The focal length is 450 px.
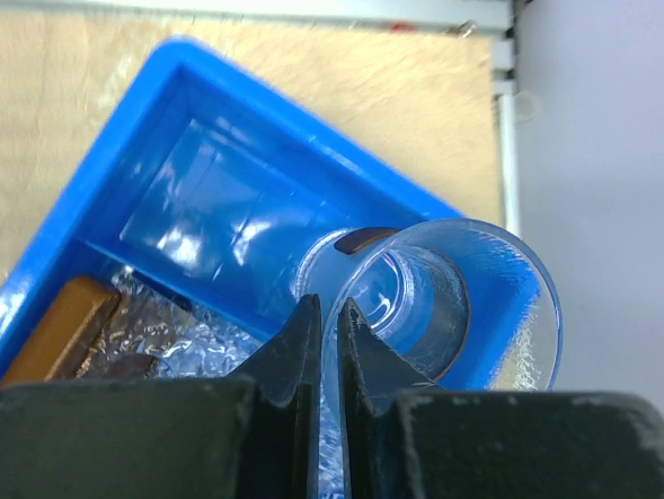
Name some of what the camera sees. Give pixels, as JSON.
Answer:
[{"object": "clear glass cup", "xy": [472, 301]}]

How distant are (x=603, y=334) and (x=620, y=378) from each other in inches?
1.13

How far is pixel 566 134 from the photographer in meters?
0.307

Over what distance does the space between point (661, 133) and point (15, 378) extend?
33.5cm

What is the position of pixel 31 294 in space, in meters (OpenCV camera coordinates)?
(-0.110, 0.016, 0.161)

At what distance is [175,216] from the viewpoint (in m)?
0.249

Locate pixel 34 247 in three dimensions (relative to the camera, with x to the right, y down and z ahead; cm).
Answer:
(-10.9, -0.1, 16.1)

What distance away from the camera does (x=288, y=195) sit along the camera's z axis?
0.265m

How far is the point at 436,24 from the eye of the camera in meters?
0.306

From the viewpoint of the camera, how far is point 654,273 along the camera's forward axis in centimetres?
25.4

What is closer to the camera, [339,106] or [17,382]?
[17,382]

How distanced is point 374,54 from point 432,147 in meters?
0.069

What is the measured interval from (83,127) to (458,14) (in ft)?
0.839

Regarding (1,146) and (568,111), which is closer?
(1,146)

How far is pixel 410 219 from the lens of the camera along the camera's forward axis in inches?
8.39

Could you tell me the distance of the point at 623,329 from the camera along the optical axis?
0.904 feet

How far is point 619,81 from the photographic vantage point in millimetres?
269

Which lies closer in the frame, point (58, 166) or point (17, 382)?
point (17, 382)
